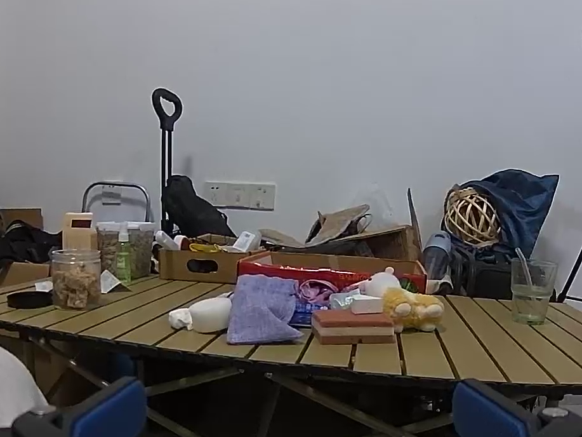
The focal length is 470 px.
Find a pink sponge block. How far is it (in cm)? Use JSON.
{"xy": [353, 325], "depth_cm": 60.7}
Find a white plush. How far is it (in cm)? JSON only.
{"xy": [380, 286], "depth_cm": 70.4}
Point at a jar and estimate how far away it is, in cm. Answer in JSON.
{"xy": [75, 279], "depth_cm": 68.2}
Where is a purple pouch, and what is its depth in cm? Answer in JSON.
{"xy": [259, 314], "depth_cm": 59.5}
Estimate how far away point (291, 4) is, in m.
1.503
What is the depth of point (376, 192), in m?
1.542
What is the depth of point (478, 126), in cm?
146.8
